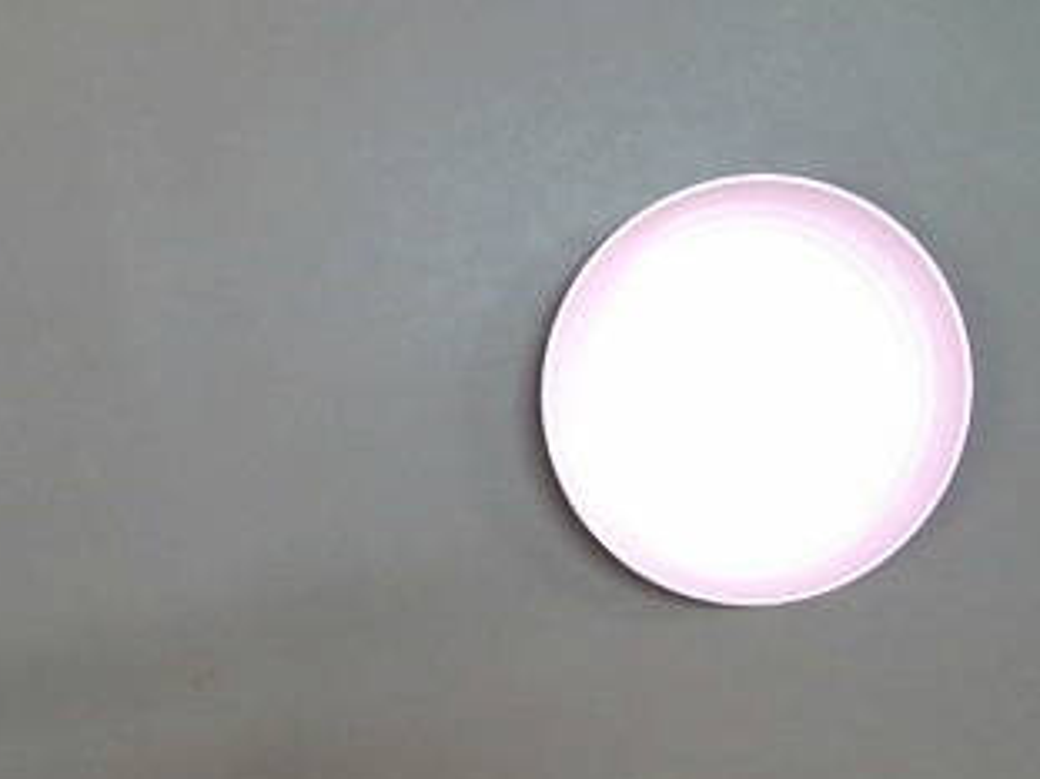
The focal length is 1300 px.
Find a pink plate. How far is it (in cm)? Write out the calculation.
Location: (757, 356)
Endpoints: (543, 389), (971, 389)
Span in pixels = 971 - 543 = 428 px
Actual span ≈ 19.6 cm
Depth = focal length * actual span / span in pixels = 1300 * 19.6 / 428 = 59.5 cm
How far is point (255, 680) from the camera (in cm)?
63.5
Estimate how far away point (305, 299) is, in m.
0.614
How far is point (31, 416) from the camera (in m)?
0.624
